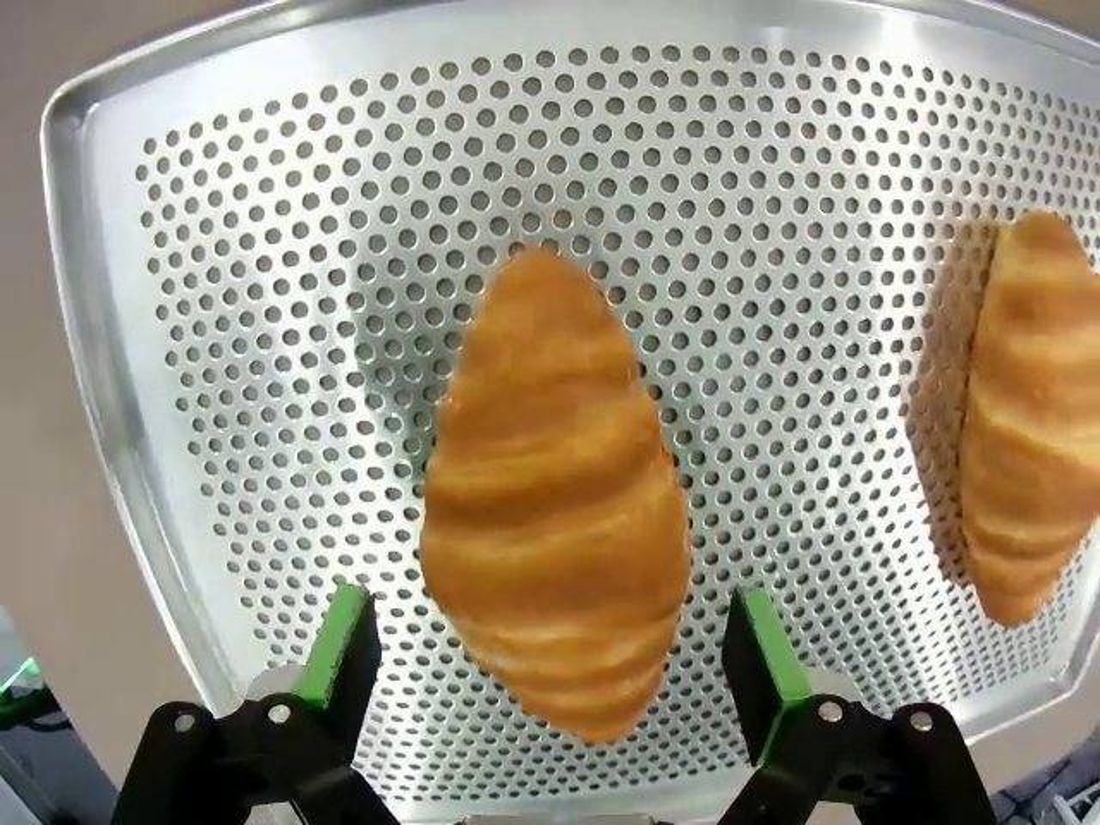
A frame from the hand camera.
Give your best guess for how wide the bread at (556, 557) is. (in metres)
I'd estimate 0.061 metres.

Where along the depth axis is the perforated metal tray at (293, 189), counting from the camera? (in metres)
0.146 metres, roughly.

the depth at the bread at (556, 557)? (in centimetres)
Looks like 13.4 centimetres.

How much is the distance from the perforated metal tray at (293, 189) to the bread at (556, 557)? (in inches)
The distance is about 4.5 inches.

